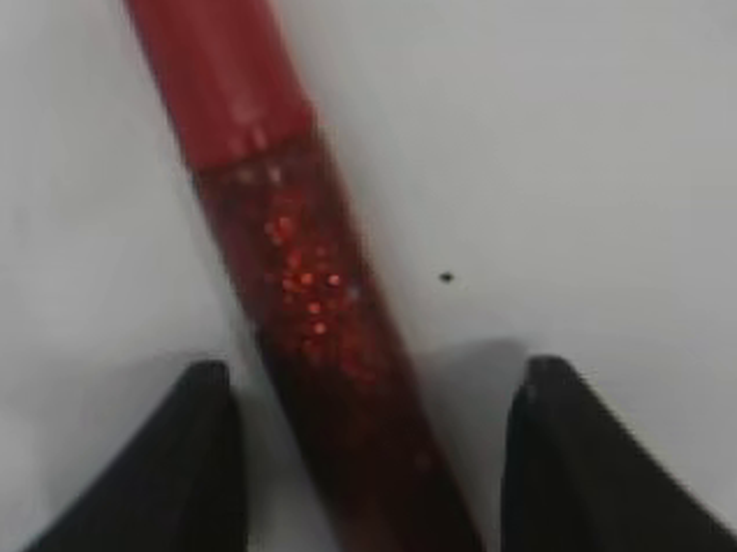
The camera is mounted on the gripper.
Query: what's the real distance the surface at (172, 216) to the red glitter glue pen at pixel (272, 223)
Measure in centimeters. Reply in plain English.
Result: I'd say 1.6cm.
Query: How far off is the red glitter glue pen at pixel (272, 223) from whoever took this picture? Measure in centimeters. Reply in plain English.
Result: Maybe 10.8cm.
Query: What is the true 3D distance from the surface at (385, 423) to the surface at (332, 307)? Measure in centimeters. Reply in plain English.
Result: roughly 1.3cm
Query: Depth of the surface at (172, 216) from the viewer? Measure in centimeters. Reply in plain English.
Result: It's 11.9cm away.
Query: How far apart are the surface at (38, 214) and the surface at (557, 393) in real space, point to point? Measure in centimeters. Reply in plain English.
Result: The distance is about 5.5cm.
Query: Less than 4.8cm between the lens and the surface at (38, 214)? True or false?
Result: false
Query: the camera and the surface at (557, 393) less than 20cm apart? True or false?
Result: true
